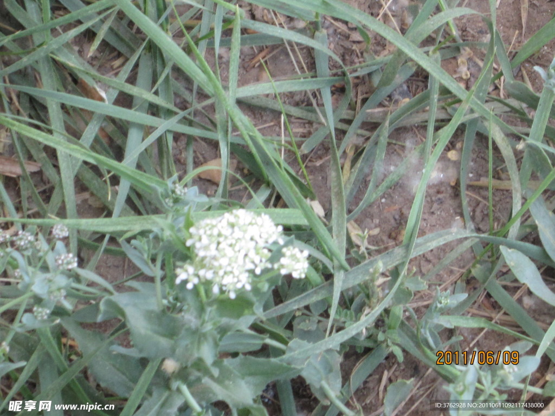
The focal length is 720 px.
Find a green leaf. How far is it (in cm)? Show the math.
Pixel: (106, 361)
Opposite edges: (63, 318), (133, 388)
Span in the image = sqrt((133 - 63)**2 + (388 - 318)**2) = 99 px
Physical span ~ 4.7 cm
Depth = focal length * physical span / span in the image = 720 * 4.7 / 99 = 34.2 cm
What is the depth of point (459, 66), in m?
0.430
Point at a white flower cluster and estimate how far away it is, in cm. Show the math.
Pixel: (235, 252)
Opposite edges: (176, 269), (306, 252)
Span in the image = sqrt((306 - 176)**2 + (269 - 252)**2) = 131 px
Physical span ~ 5.0 cm
Depth = focal length * physical span / span in the image = 720 * 5.0 / 131 = 27.5 cm
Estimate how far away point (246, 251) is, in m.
0.274
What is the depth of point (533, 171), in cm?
41.1
